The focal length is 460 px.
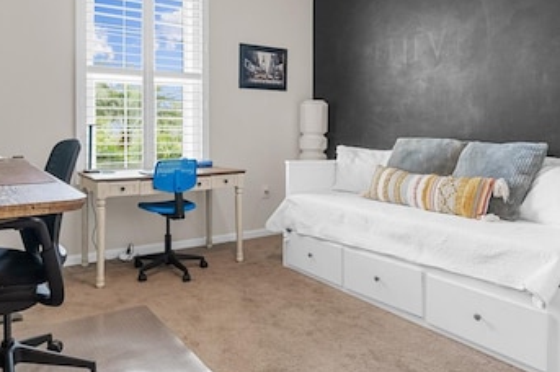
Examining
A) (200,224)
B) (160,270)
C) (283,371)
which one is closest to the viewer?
(283,371)

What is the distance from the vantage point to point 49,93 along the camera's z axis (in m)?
3.23

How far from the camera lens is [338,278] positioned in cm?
316

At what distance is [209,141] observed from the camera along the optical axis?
4082 mm

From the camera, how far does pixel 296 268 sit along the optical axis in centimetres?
352

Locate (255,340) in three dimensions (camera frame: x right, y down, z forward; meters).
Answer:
(-0.14, 0.76, 2.41)

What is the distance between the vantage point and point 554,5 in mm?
2940

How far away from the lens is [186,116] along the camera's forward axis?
3.98m

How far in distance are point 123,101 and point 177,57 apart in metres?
0.62

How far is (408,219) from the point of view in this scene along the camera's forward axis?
2.74 m

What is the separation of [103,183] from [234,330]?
1.34 meters

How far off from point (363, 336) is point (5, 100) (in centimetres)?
279

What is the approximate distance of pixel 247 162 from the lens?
4.38m

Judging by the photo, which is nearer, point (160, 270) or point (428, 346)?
point (428, 346)

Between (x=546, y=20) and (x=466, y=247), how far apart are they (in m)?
1.66

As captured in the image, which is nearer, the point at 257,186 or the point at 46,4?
the point at 46,4

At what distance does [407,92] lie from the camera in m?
3.88

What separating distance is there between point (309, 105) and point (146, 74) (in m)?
1.64

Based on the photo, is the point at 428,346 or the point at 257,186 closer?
the point at 428,346

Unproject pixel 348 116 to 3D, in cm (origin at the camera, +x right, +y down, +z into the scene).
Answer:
(64, -69, 445)

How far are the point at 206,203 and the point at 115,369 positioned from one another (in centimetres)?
215

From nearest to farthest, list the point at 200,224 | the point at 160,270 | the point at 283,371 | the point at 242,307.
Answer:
the point at 283,371, the point at 242,307, the point at 160,270, the point at 200,224

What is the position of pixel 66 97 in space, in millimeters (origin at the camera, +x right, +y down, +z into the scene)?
(-1641, -681, 3307)
